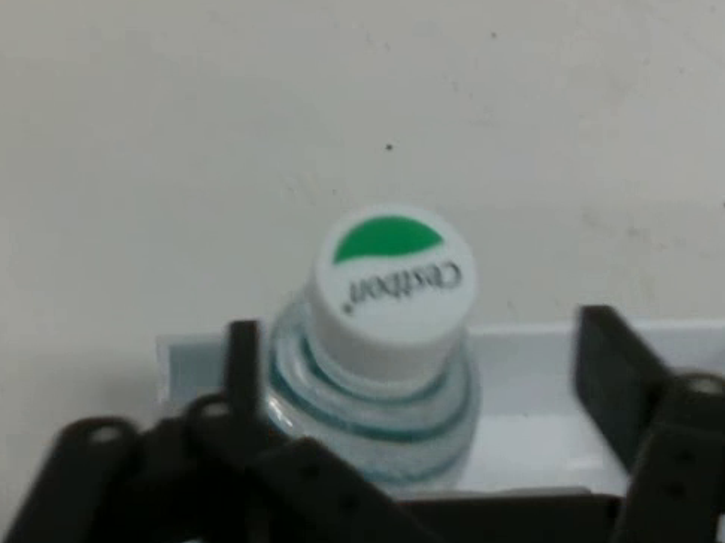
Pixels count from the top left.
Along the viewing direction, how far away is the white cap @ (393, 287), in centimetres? Close to 16.2 centimetres.
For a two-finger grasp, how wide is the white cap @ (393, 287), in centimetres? Best guess: 2.9 centimetres.
